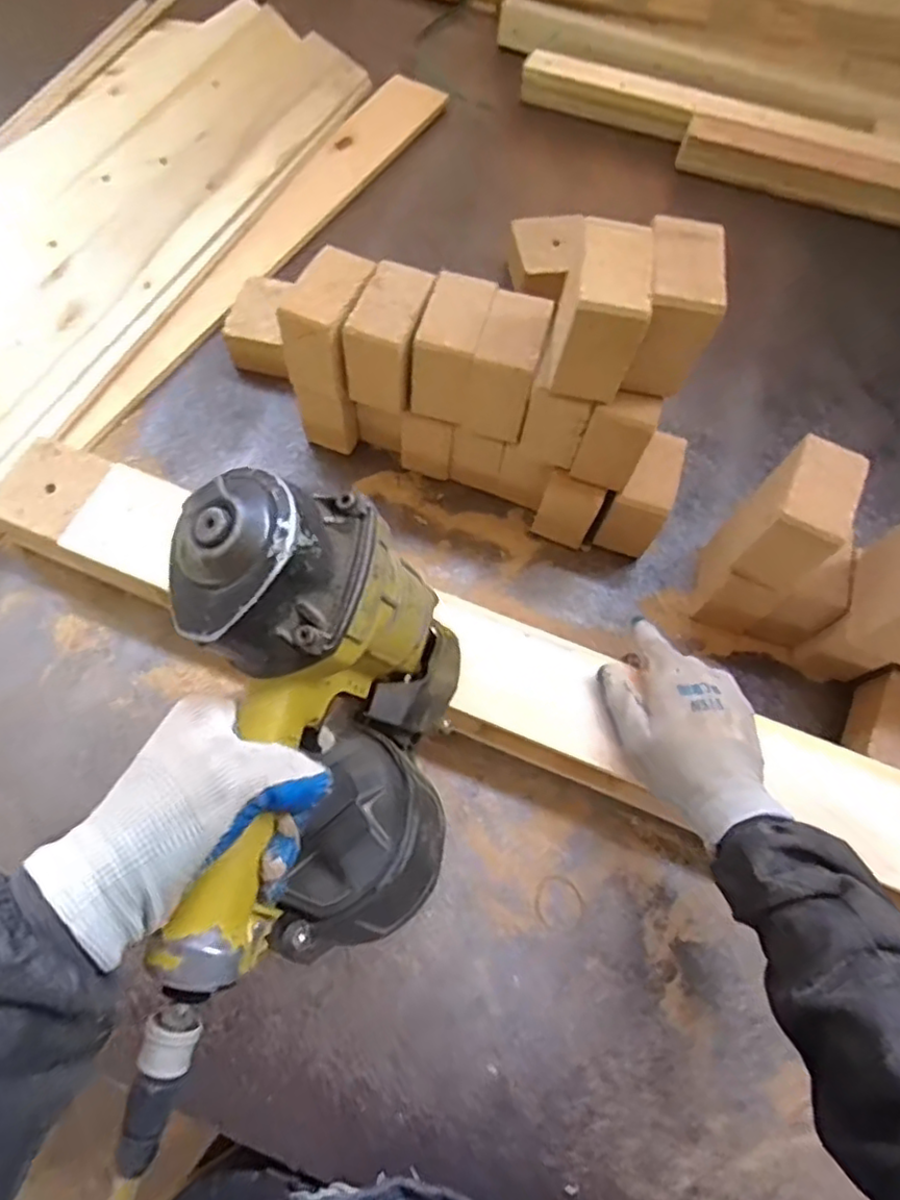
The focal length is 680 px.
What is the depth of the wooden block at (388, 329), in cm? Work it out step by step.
Opposite edges: (398, 263), (365, 407)
Physical size ≈ 13.1 cm
Size in the image = √((398 − 365)² + (407 − 263)²) = 148 px
Distance from the camera = focal length × physical size ÷ size in the image = 680 × 13.1 ÷ 148 = 60.2 cm
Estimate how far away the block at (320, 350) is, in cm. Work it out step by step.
Opposite edges: (332, 247), (312, 444)
Physical size ≈ 19.0 cm
Size in the image = √((332 − 312)² + (444 − 247)²) = 198 px
Distance from the camera = focal length × physical size ÷ size in the image = 680 × 19.0 ÷ 198 = 65.3 cm
